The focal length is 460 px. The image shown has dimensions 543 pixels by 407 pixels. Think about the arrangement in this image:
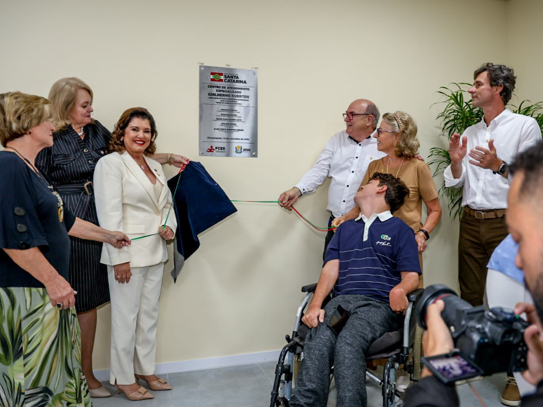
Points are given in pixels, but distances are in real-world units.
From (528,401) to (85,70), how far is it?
288cm

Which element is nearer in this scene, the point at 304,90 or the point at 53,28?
the point at 53,28

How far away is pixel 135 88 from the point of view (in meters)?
2.98

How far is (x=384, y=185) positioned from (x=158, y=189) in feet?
4.43

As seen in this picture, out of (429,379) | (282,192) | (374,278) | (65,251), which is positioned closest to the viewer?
(429,379)

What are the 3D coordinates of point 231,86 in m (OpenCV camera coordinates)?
(-0.27, -0.81, 3.18)

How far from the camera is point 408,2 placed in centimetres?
363

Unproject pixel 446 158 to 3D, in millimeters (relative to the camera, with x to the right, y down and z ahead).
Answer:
(1412, -365, 3708)

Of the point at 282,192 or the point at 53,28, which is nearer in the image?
the point at 53,28

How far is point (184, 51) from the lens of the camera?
3.06 metres

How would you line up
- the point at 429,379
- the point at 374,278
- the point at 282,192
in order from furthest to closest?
the point at 282,192, the point at 374,278, the point at 429,379

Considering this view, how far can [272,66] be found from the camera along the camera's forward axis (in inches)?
129

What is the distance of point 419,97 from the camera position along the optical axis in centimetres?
369

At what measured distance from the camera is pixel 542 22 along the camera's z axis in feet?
11.9

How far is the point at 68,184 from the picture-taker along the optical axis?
2666 millimetres

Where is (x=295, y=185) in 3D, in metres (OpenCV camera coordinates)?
(0.17, -0.13, 3.38)

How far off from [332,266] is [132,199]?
121 cm

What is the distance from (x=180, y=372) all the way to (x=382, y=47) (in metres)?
2.83

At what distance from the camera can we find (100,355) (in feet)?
9.69

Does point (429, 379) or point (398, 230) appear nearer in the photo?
point (429, 379)

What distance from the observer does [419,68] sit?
145 inches

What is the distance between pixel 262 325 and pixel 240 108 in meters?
1.56

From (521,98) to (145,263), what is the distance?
3.32 m
